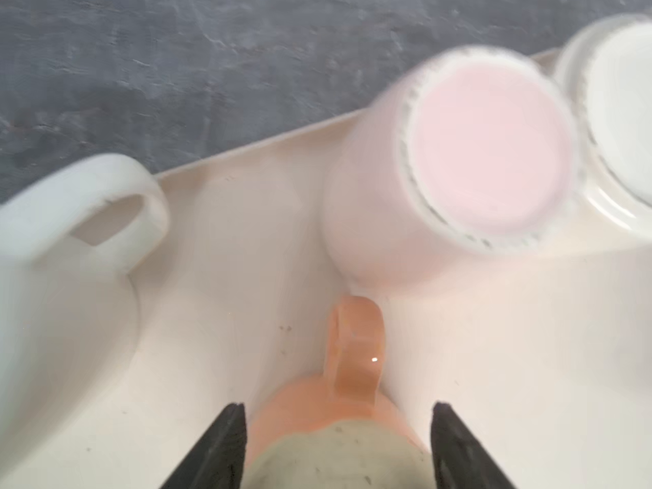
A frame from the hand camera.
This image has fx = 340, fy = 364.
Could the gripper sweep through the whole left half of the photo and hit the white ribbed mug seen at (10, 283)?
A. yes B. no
A.
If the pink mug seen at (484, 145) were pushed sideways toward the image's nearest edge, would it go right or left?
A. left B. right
B.
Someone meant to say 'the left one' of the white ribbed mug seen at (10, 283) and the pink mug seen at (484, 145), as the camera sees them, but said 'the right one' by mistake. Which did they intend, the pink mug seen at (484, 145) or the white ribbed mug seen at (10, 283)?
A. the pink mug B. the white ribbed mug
B.
